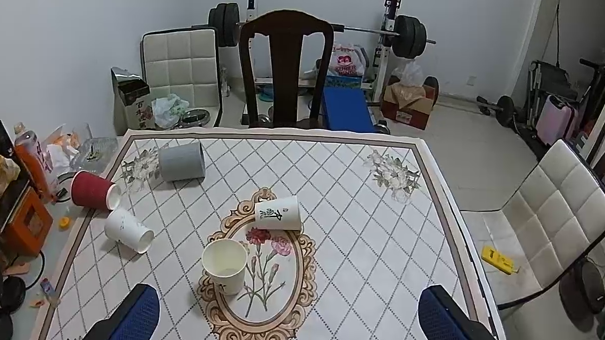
In a NumPy image array indexed as img[row, col] with row 0 at the top, is the row index of the dark wooden chair near (286, 71) smaller than that of the white chair near (555, 218)?
Answer: Yes
Spin the picture half a turn in its own plane. Which side of the white chair near (555, 218) is the white paper cup on then, right or left?
Answer: Right
Poking the white chair near (555, 218) so it moves away from the image's vertical centre line: right or left side?
Answer: Left
